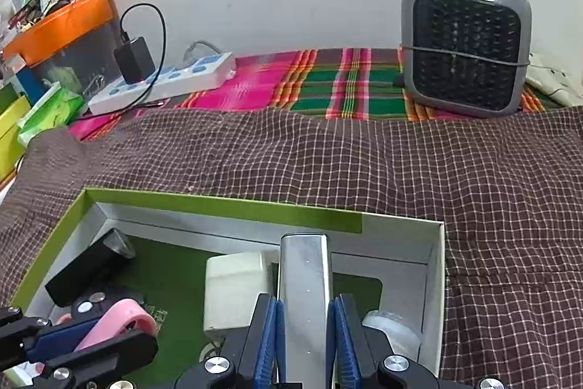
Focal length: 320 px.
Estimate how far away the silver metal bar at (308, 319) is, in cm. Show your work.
Actual size ~ 1.6 cm
Opposite edges: (284, 320), (327, 319)
Size in the image = sqrt((327 - 284)**2 + (320 - 319)**2) = 43 px
Distance = focal length * actual size / size in the image = 320 * 1.6 / 43 = 11.9 cm
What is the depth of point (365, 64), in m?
0.363
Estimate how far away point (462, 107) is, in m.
0.246
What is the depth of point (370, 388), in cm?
7.3
